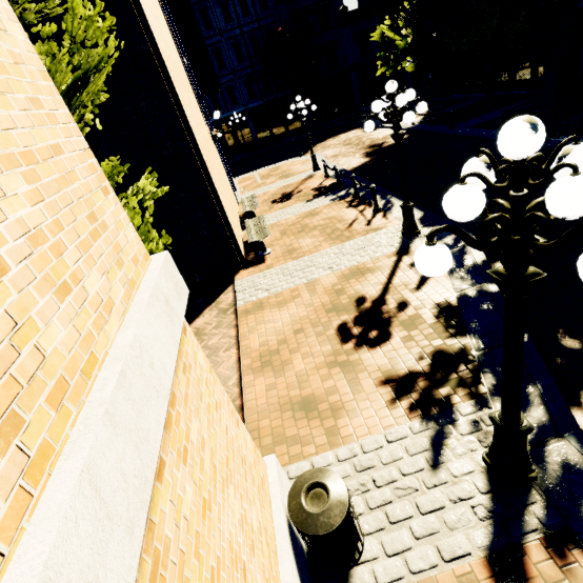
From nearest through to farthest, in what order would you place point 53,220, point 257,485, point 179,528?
1. point 53,220
2. point 179,528
3. point 257,485

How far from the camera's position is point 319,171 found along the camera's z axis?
57.6 ft

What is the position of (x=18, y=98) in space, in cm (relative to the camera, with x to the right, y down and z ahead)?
(-125, -89, 147)

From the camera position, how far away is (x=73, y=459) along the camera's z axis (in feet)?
3.49

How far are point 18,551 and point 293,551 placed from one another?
302cm

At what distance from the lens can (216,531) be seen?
2.03 m

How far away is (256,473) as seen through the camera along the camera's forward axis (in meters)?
3.29

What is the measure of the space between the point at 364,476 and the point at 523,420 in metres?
1.91

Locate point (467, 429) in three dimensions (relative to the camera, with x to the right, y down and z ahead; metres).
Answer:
(2.21, 1.73, 4.37)

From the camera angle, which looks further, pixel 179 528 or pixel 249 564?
pixel 249 564

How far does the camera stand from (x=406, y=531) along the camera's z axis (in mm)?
3690

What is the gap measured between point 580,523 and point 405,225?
669 centimetres

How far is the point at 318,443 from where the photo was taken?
482 cm

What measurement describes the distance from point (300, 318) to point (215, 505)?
5.32 meters

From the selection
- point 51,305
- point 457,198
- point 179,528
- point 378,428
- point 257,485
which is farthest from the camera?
point 378,428

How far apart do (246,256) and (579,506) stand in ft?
30.5

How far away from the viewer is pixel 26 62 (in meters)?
1.64

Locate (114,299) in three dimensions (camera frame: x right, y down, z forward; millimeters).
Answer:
(-925, 37, 1736)

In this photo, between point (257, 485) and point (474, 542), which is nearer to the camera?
point (257, 485)

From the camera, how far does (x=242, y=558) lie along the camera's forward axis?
90.0 inches

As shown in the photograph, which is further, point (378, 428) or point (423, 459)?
point (378, 428)

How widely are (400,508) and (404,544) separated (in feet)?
1.10

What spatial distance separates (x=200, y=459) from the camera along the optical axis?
2143 mm
